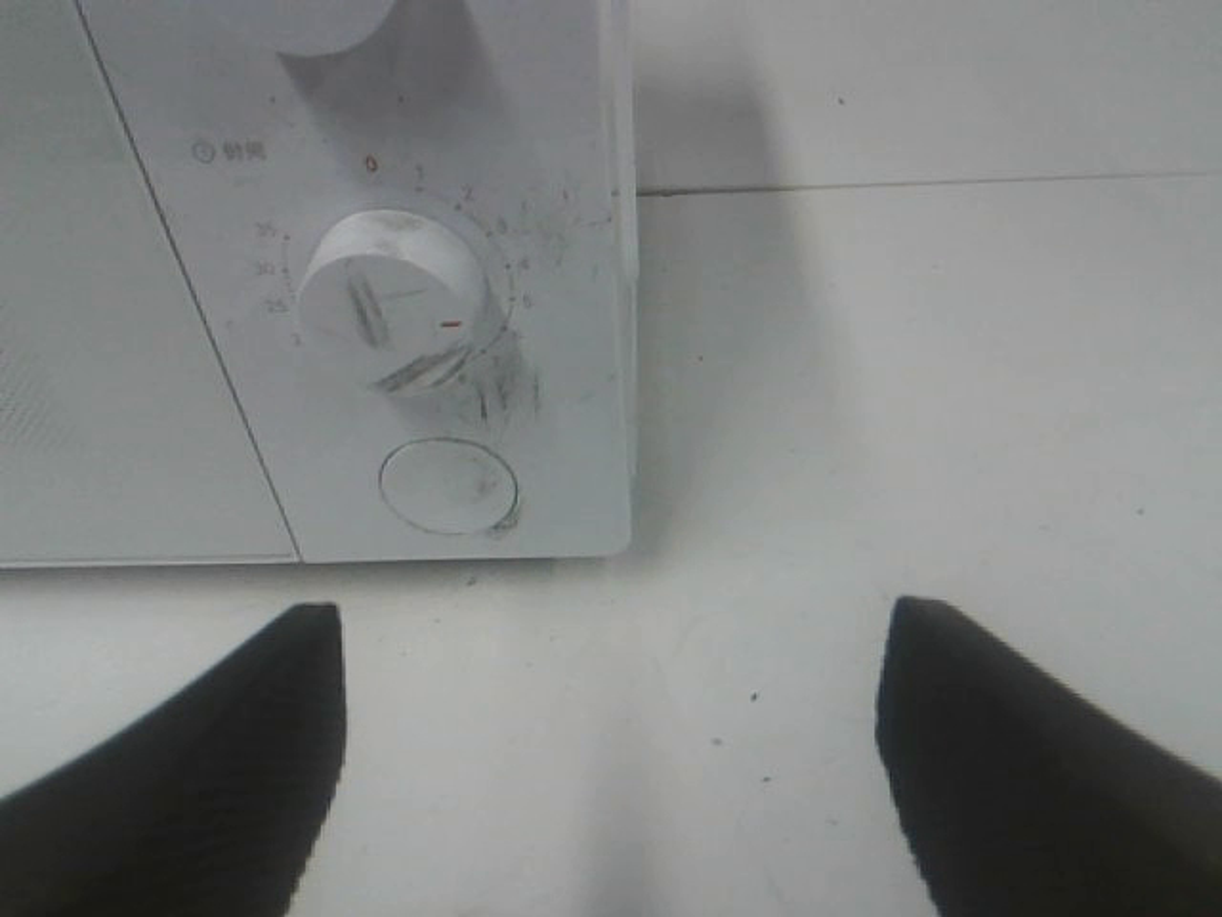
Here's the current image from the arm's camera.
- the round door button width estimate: 3.5 centimetres
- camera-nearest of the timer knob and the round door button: the timer knob
